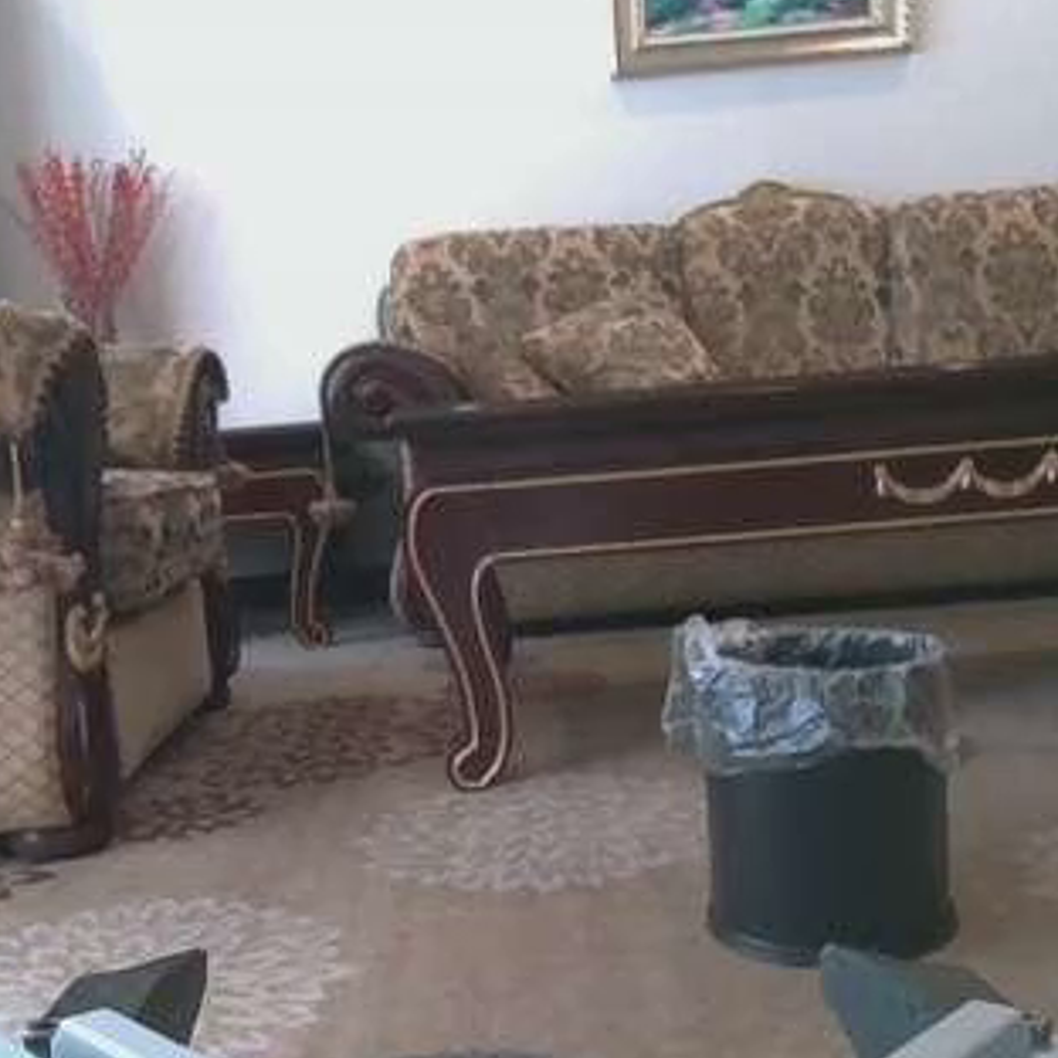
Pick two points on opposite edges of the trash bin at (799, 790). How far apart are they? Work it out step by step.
Real size: about 20.0 cm
Edge pixels: (707, 792), (945, 788)
Size in the image = sqrt((945 - 707)^2 + (792 - 788)^2) = 238 px
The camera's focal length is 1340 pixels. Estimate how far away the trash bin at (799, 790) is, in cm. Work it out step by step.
Depth = focal length * real size / size in the image = 1340 * 20.0 / 238 = 112.6 cm
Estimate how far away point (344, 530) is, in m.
3.25
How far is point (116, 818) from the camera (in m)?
1.81
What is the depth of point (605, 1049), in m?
1.05
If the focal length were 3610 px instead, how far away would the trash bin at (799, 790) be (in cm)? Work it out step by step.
Depth = focal length * real size / size in the image = 3610 * 20.0 / 238 = 303.4 cm
